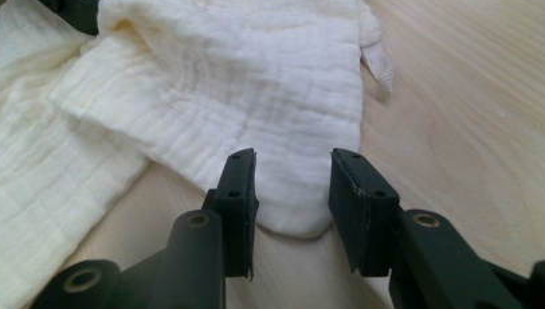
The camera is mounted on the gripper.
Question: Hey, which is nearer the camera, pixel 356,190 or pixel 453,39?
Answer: Looks like pixel 356,190.

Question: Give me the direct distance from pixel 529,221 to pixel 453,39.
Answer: Looks like 3.8 inches.

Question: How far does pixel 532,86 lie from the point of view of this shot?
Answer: Its depth is about 5.2 inches.

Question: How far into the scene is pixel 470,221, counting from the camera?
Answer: Maybe 4.2 inches.

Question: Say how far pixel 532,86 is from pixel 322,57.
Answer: It's about 3.8 inches.

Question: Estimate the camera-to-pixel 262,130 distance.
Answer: Estimated at 4.4 inches.

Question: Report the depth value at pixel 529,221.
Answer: Looks like 4.1 inches.

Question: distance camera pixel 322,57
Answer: That's 5.2 inches.

